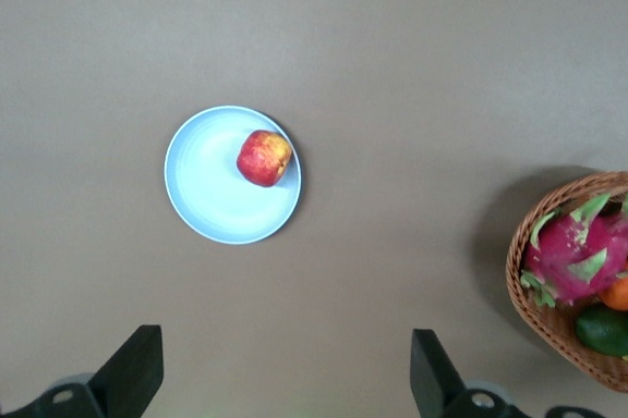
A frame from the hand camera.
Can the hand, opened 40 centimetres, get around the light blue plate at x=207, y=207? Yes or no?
Yes.
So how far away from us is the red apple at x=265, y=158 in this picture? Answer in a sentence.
In this image, the depth of the red apple at x=265, y=158 is roughly 0.534 metres.
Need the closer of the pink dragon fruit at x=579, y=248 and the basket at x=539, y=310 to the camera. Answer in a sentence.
From the camera's viewpoint, the closer of the pink dragon fruit at x=579, y=248 and the basket at x=539, y=310 is the pink dragon fruit.
